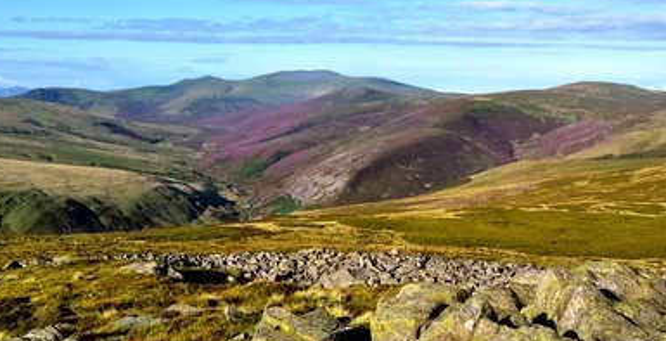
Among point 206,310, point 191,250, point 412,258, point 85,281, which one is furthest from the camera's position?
point 191,250

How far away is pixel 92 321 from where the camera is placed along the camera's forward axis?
34.2 meters

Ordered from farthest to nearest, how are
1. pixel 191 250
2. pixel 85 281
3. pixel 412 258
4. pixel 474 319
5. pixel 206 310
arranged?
pixel 191 250, pixel 412 258, pixel 85 281, pixel 206 310, pixel 474 319

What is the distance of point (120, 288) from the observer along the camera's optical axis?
143 feet

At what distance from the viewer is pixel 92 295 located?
42.2 m

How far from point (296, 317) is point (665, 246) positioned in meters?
70.8

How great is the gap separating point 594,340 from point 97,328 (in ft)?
80.9

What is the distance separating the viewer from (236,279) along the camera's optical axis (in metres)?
47.8

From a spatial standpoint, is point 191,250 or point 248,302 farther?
point 191,250

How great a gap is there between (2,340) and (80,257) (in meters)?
35.3

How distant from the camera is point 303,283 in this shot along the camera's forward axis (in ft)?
152

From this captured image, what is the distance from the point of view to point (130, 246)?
79.0 m

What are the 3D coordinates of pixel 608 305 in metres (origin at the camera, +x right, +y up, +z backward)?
(8.46, -4.15, -19.05)

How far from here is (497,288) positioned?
77.1 ft

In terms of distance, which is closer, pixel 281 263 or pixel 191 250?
pixel 281 263

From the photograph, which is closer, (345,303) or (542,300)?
(542,300)

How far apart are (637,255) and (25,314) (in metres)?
65.3

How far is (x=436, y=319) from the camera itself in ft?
66.7

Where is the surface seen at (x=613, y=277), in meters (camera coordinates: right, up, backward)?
(10.42, -4.00, -23.01)

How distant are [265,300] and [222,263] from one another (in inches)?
842

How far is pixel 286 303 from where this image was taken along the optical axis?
36.5 m

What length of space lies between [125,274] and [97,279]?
197 centimetres

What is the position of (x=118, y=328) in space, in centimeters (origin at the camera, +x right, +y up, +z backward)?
(-1072, -789, -3201)
